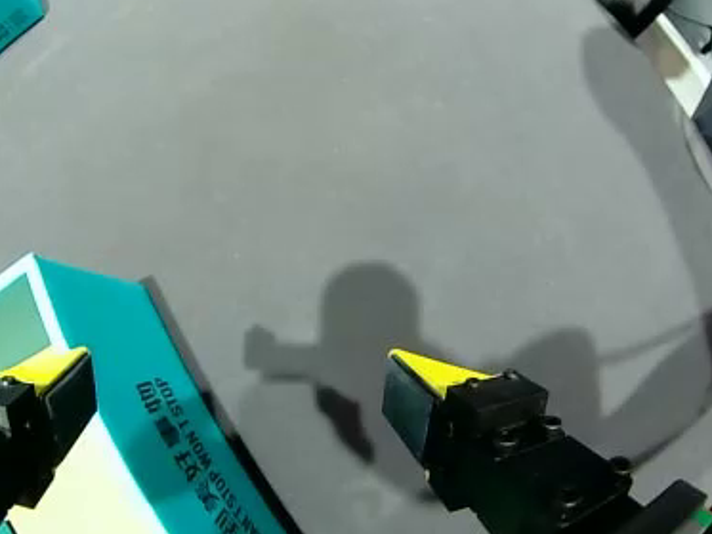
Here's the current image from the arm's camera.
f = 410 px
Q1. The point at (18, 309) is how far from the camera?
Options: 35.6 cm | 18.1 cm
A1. 18.1 cm

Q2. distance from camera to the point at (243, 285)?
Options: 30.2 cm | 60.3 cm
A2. 30.2 cm

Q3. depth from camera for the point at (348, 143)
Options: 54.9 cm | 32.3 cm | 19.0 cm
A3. 32.3 cm

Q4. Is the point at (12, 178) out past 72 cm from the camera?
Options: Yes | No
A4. No

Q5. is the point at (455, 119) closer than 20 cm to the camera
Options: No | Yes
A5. No

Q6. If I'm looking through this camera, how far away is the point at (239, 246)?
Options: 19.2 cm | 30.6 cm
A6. 30.6 cm

